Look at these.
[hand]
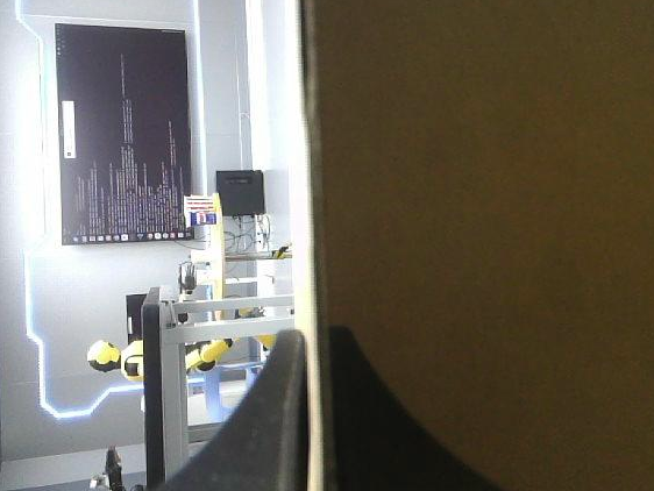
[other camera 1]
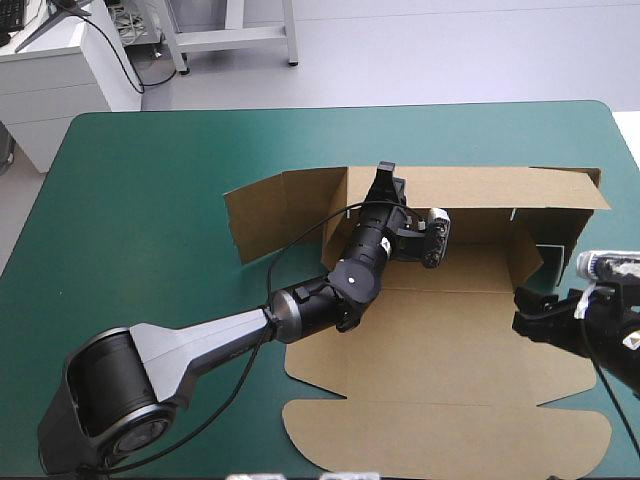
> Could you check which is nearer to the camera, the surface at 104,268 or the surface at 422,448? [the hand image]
the surface at 422,448
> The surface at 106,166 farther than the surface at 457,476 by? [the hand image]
15.0 feet
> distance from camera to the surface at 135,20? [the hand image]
15.0 feet
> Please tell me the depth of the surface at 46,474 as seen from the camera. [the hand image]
15.0 feet
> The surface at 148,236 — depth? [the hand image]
15.6 feet
